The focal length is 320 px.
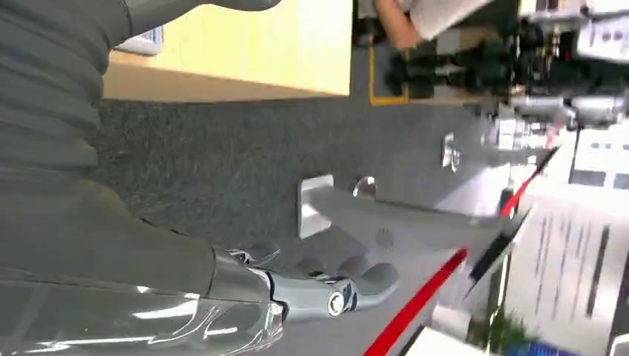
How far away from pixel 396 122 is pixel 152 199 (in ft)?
6.714

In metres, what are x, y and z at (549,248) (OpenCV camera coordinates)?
(4.377, 1.260, 5.932)

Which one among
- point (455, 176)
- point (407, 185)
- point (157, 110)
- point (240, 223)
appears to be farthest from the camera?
point (455, 176)

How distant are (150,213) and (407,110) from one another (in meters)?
2.287

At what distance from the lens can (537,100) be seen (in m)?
1.708

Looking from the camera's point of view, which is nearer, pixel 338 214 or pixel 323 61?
pixel 323 61

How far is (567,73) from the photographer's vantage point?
5.466ft

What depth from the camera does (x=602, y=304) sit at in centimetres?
554.9

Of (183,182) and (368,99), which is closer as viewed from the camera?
(183,182)

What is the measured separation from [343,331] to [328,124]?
141.1 centimetres

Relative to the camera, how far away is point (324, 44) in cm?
60.8

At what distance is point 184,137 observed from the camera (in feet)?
3.940

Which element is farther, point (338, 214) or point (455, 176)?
point (455, 176)

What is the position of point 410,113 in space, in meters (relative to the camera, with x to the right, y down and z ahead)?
(0.851, -0.601, 2.850)

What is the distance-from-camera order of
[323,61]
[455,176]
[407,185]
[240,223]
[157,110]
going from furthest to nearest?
1. [455,176]
2. [407,185]
3. [240,223]
4. [157,110]
5. [323,61]

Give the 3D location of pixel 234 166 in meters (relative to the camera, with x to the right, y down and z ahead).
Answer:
(-0.348, -0.062, 1.398)

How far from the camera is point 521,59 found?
180.3 centimetres

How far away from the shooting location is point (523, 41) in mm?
1909

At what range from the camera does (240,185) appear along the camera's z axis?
4.689 ft

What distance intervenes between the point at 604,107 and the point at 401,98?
4.412 ft

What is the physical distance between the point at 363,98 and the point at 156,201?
155.0 cm

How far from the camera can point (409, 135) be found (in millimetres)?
2865

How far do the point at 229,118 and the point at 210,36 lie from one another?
0.960m
